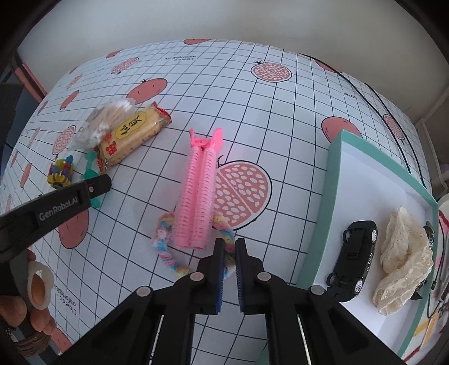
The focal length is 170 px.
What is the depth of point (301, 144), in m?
0.169
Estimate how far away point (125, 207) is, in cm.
15.1
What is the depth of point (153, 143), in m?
0.172
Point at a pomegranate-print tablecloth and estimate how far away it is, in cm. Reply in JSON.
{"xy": [281, 112], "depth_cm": 18.3}
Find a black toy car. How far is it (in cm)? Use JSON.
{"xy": [355, 259], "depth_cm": 10.6}
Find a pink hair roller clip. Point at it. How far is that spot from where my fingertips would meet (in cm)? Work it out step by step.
Where the fingertips would meet: at (229, 245), depth ~ 12.9 cm
Pink hair roller clip: at (200, 193), depth ~ 13.9 cm
Forward = object depth - fingertip depth = 13.9 - 12.9 = 1.0 cm
Right of the fingertips ~ -2.3 cm
Down from the fingertips ~ -4.0 cm
Total distance = sqrt(forward**2 + right**2 + down**2) = sqrt(1.0**2 + (-2.3)**2 + (-4.0)**2) = 4.7 cm
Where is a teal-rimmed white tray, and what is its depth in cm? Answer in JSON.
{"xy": [334, 168], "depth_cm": 13.6}
